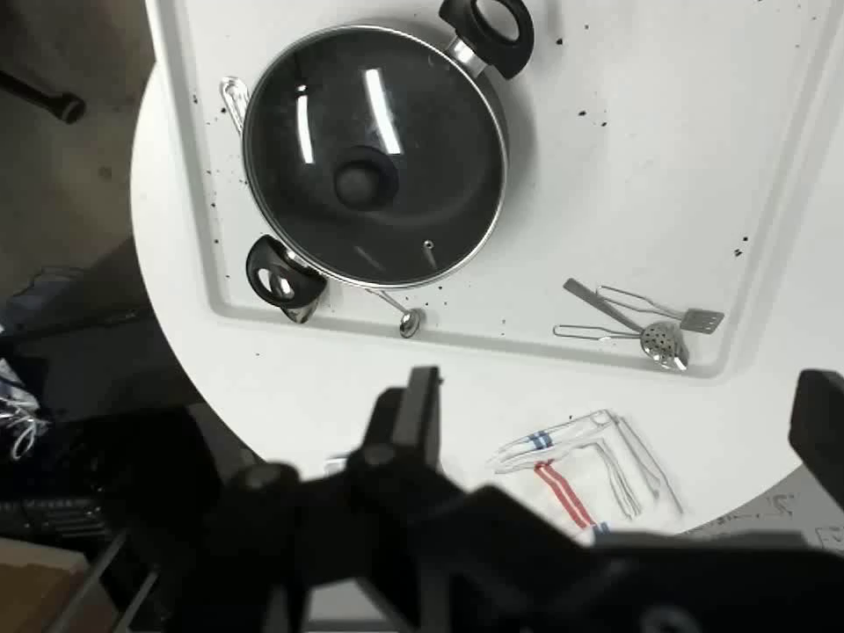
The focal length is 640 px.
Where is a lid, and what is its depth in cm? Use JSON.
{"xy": [447, 168], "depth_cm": 68.4}
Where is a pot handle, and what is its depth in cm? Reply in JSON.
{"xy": [516, 54], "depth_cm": 52.3}
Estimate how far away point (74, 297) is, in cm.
135.2
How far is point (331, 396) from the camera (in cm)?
89.5
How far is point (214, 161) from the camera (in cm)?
73.6
